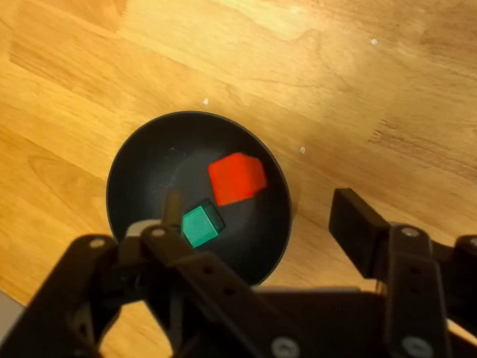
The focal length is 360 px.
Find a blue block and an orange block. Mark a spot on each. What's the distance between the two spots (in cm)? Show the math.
Blue block: pixel (201, 225), depth ~ 35.9 cm
Orange block: pixel (231, 179), depth ~ 33.7 cm
Gap across the image ~ 5.4 cm
Depth gap = 35.9 - 33.7 = 2.2 cm
Total distance = sqrt(gap across the image**2 + depth gap**2) = sqrt(5.4**2 + 2.2**2) = 5.8 cm
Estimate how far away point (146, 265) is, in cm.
11.3
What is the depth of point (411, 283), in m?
0.09
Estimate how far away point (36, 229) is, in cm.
46.6
